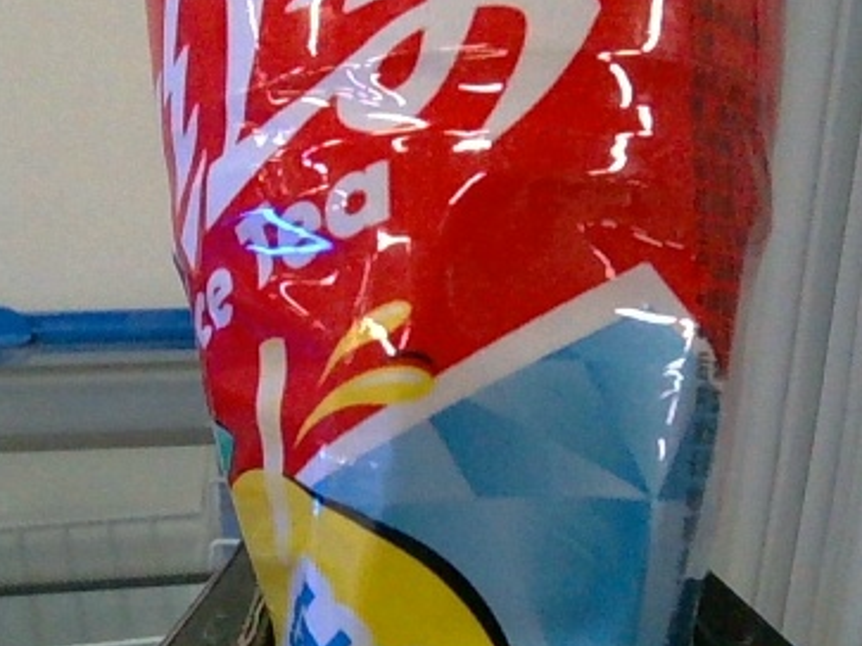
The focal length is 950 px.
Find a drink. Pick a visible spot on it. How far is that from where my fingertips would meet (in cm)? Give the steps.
Where the fingertips would meet: at (447, 554), depth ≈ 10.0 cm
Drink: at (468, 236), depth ≈ 6.6 cm
Forward = object depth − fingertip depth = 6.6 − 10.0 = -3.4 cm
Right of the fingertips ≈ -0.1 cm
Down from the fingertips ≈ -3.0 cm
Distance = √(forward² + right² + down²) = √((-3.4)² + (-0.1)² + (-3.0)²) = 4.5 cm
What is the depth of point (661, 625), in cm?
6.9
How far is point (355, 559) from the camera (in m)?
0.066
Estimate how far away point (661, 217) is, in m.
0.066
